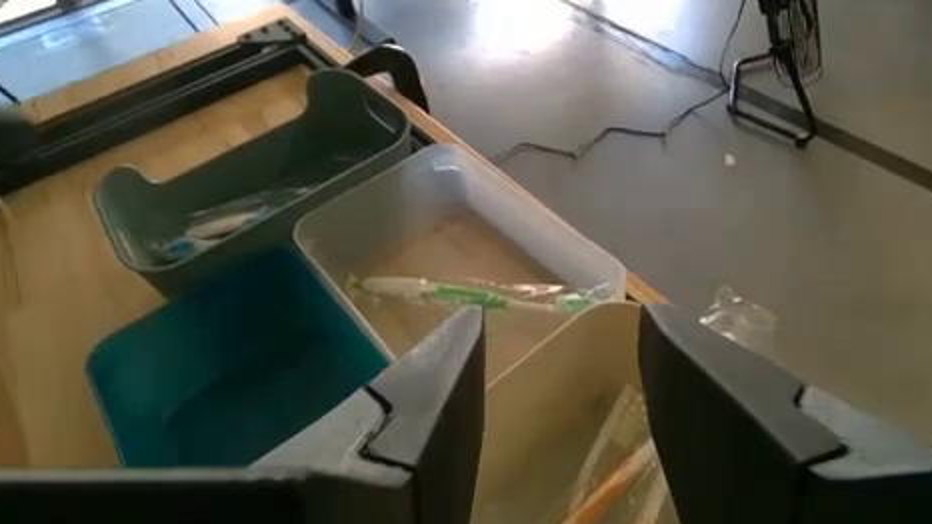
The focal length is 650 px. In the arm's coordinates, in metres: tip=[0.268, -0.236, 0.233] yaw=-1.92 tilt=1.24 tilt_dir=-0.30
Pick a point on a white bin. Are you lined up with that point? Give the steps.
White bin: pixel (457, 257)
Spot straight below the gripper: below the picture
Offset right in the picture ~ -0.082 m
Offset up in the picture ~ 0.260 m
Picture right, in the arm's axes = (cos(yaw), sin(yaw)) = (cos(-1.92), sin(-1.92)) = (-0.342, -0.940)
Picture up, in the arm's axes = (-sin(yaw), cos(yaw)) = (0.940, -0.342)
Move = offset right * picture right + offset up * picture up = -0.082 * (-0.342, -0.940) + 0.260 * (0.940, -0.342) = (0.272, -0.012) m
Goal = tip + move = (0.268, -0.236) + (0.272, -0.012) = (0.540, -0.248) m
Length of the move = sqrt(0.272**2 + (-0.012)**2) = 0.272 m
Lined up (within 0.02 m)? 0.272 >= 0.02, so no
